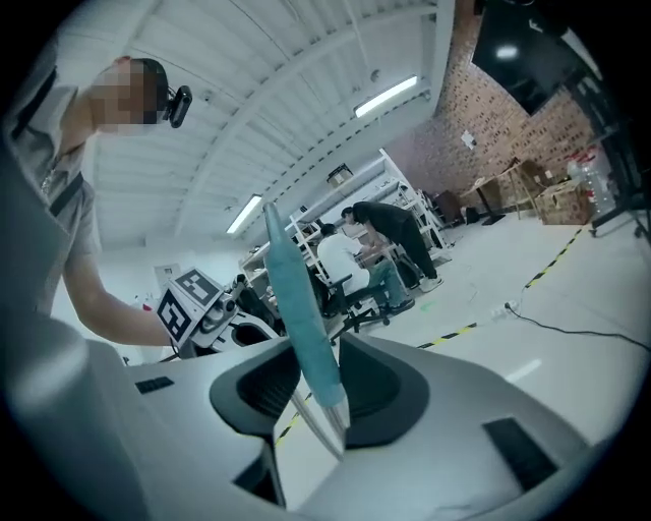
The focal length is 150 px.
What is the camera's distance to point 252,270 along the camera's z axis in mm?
3655

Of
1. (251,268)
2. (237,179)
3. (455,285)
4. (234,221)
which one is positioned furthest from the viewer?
(251,268)

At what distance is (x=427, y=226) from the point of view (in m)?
1.95

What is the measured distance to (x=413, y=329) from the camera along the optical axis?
42.83 inches

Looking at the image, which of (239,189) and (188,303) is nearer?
(188,303)

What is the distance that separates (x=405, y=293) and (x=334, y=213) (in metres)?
2.52

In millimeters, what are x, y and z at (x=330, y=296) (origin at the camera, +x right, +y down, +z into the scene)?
(105, 443, 1710)

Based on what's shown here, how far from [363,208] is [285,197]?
2.28 meters

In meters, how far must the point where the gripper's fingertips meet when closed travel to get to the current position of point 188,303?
0.15

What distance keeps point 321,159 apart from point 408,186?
1901 millimetres

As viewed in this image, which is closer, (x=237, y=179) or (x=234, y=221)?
(x=237, y=179)

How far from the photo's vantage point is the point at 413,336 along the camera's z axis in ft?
3.30

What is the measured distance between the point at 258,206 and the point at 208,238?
1.40 m

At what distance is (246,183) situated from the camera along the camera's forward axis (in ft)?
8.29

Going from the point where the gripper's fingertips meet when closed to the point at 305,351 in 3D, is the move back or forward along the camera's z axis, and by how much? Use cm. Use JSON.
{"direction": "back", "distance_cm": 2.3}

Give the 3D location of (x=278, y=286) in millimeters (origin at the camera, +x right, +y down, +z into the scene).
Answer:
(-24, 16, 82)

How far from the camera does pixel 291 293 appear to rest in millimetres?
82

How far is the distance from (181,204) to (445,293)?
3750 millimetres

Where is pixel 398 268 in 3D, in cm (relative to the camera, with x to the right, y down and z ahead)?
(106.5, 14.4, 197.7)

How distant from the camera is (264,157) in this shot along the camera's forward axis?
218.3 cm

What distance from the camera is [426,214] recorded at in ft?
6.30

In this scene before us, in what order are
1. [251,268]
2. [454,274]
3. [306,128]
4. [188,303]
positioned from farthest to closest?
[251,268] > [306,128] > [454,274] > [188,303]

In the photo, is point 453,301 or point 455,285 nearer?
point 453,301

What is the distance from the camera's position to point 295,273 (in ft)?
0.27

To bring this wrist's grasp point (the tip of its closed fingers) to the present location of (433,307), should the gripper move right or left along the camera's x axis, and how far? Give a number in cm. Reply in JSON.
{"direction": "right", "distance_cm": 103.4}

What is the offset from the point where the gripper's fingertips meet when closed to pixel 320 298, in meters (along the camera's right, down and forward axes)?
(0.008, 0.349, 1.368)

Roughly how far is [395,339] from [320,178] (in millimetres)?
3097
